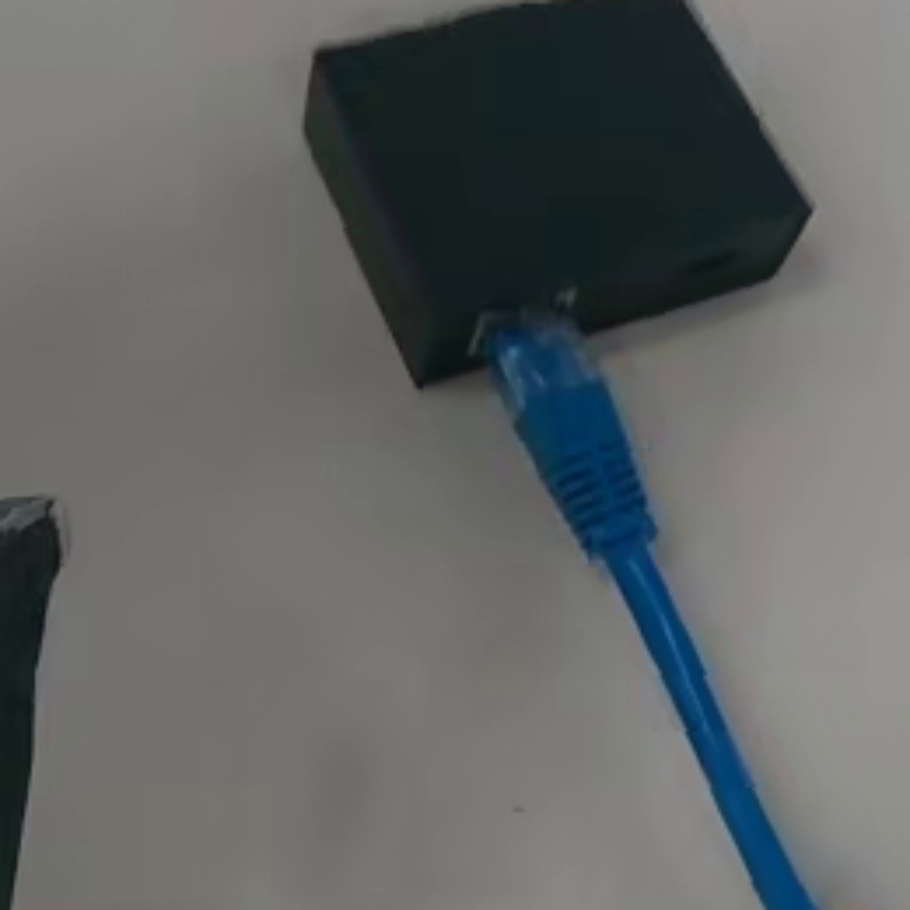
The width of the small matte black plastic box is 2.3 inches.
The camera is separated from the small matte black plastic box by 7.2 inches.
